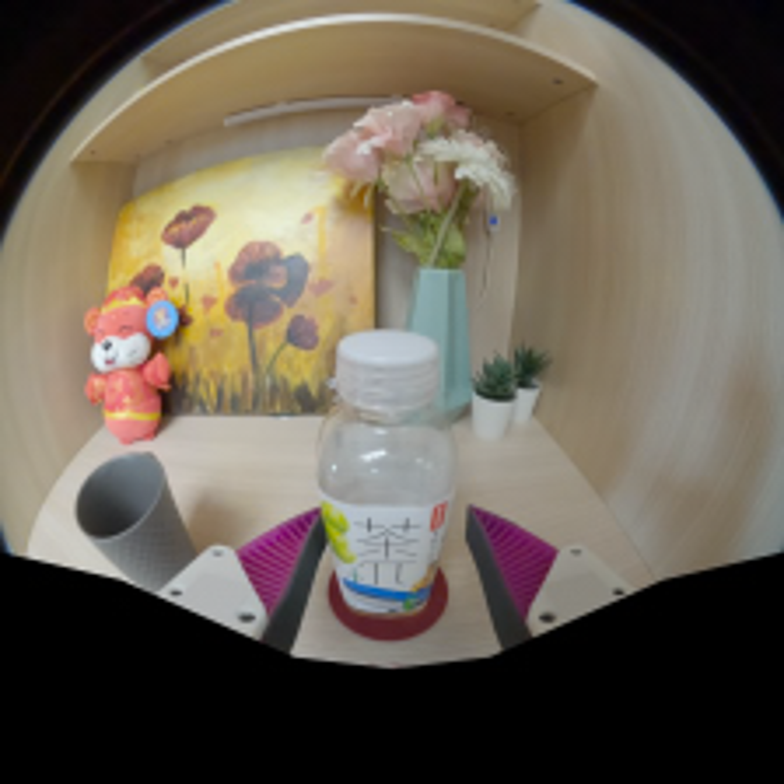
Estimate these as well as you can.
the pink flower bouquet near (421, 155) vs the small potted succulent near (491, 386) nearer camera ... The pink flower bouquet
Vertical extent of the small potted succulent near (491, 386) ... 0.090 m
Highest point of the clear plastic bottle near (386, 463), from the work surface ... 0.187 m
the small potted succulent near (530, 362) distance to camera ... 0.384 m
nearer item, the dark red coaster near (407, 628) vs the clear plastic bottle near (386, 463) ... The clear plastic bottle
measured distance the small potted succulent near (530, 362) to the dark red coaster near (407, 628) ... 0.347 m
